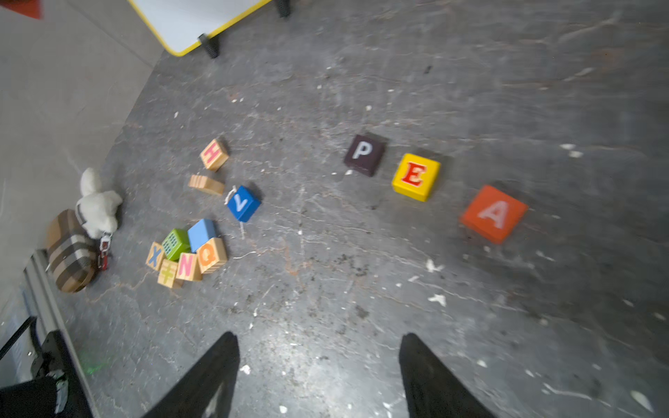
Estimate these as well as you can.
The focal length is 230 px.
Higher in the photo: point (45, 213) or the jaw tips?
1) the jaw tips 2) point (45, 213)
2
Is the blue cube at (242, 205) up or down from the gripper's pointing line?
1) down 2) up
1
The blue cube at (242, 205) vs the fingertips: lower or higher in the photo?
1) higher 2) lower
1
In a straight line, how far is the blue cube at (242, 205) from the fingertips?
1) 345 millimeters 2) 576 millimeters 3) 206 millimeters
3
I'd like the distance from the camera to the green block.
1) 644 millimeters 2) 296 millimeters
2
